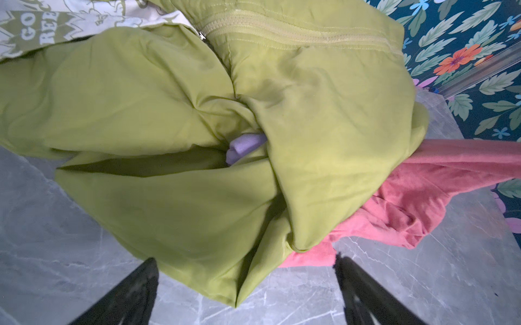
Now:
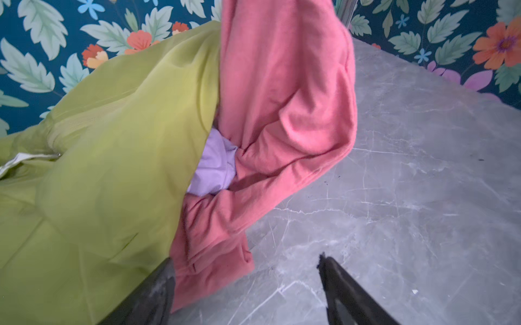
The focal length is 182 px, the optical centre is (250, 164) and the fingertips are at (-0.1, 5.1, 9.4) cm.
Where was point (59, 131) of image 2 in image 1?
[232, 22]
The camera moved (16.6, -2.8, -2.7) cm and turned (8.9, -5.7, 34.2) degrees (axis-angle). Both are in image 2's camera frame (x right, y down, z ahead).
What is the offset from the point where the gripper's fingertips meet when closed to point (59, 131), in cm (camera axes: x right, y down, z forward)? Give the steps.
Match in image 1: (232, 22)
Lens distortion: small
Corrected for the turn = (232, 22) rotated by (-8.9, 5.7, -34.2) degrees = (190, 89)
Disparity in x = 190 - 59 = 131 px
Pixels from centre = 190 - 250 = -60 px
Depth = (focal length · move right - pixels from centre · move ahead) / disparity = (182 · 16.6 - (-60) · (-2.7)) / 131 = (3021.2 - 162) / 131 = 2859.2 / 131 = 21.8 cm
Right of the camera ≈ -22.9 cm
Down from the camera ≈ -3.8 cm
From the fingertips = (right, down, depth) - fingertips = (-22.9, -3.8, 21.8) - (-0.1, 5.1, 9.4) = (-22.8, -8.9, 12.4) cm
Between the fingers? no
